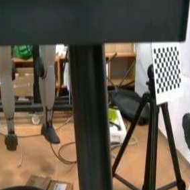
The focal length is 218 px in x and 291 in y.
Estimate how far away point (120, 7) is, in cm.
18.0
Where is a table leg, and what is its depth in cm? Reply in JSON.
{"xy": [91, 155], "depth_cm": 28.1}
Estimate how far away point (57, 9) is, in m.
0.182
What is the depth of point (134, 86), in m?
2.270
